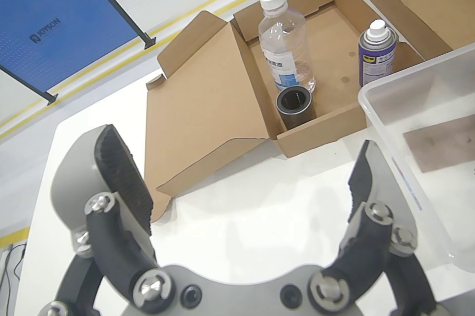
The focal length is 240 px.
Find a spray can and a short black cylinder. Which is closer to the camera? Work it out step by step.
Spray can: at (377, 44), depth ≈ 28.8 cm
Short black cylinder: at (295, 107), depth ≈ 35.0 cm
Depths: 28.8 < 35.0
Closer to the camera: spray can
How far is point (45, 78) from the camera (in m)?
2.711
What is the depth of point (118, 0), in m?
2.186
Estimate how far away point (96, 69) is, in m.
2.748
